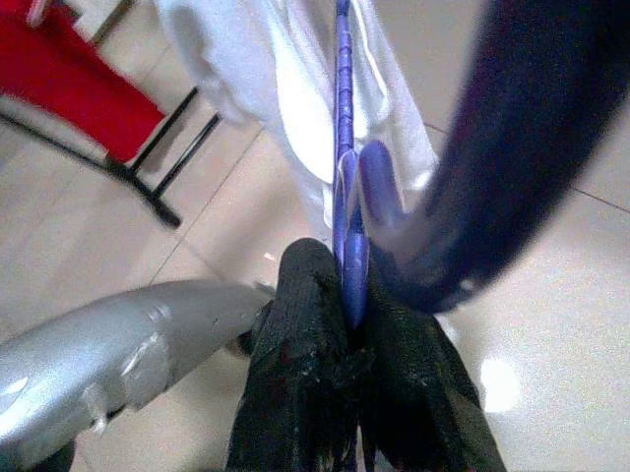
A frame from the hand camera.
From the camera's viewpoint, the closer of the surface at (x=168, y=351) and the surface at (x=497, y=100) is the surface at (x=497, y=100).
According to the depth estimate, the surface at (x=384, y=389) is 0.061 m from the camera.
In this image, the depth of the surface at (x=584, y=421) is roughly 0.618 m.
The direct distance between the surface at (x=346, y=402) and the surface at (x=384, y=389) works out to 0.006 m.
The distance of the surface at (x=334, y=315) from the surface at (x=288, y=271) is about 0.014 m.
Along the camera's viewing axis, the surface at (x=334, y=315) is 0.068 m out.
